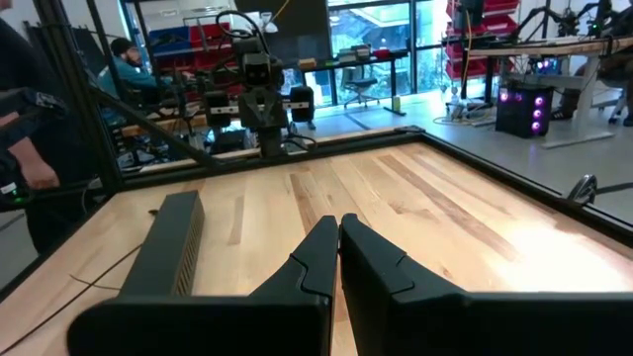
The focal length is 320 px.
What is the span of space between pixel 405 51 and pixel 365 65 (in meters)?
0.35

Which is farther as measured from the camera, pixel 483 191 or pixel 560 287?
pixel 483 191

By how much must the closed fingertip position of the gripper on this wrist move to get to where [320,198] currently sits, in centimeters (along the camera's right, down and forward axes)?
(-0.4, 1.4, 41.7)

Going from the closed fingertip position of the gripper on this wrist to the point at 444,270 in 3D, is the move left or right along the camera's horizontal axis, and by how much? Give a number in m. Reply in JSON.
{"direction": "right", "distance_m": 0.115}

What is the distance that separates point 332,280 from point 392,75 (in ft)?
9.56

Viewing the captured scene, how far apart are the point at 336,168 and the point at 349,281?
0.58 meters

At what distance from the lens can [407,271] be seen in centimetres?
6.7

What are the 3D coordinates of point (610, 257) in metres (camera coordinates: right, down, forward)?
(0.281, 0.076, 0.303)

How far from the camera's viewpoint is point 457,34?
6.788 ft

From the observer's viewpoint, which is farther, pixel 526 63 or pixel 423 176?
pixel 526 63

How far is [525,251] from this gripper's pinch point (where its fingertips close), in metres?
0.31

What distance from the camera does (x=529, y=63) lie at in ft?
6.26

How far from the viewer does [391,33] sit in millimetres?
2837

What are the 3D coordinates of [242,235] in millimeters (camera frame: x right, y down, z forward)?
(-99, 77, 429)

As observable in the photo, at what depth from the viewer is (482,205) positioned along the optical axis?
43.7 centimetres

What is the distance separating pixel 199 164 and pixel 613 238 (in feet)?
2.25

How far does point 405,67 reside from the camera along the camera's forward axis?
278.9 centimetres

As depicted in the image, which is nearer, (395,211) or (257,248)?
(257,248)

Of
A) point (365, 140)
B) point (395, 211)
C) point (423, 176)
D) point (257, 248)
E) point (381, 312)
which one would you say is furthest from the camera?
point (365, 140)

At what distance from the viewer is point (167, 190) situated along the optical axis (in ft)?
2.12

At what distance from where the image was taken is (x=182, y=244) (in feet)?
1.08

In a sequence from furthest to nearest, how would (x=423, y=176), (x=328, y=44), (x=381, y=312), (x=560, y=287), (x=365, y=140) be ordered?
1. (x=328, y=44)
2. (x=365, y=140)
3. (x=423, y=176)
4. (x=560, y=287)
5. (x=381, y=312)

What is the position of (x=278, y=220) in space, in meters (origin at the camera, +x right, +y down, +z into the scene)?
(-0.056, 0.060, 0.465)

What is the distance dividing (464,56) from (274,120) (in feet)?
6.00

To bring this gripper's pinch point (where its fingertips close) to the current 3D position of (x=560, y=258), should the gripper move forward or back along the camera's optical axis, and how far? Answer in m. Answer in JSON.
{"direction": "forward", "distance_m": 0.202}

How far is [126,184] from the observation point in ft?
2.06

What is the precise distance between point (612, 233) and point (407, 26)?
9.557 feet
